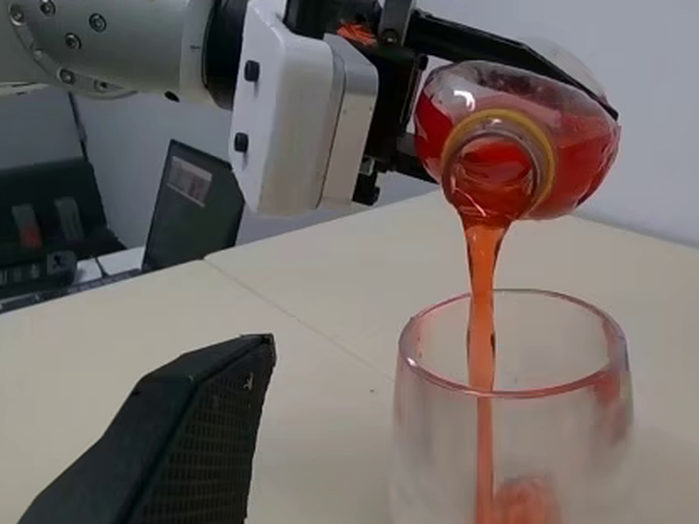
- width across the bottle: 5.7 cm
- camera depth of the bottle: 17.1 cm
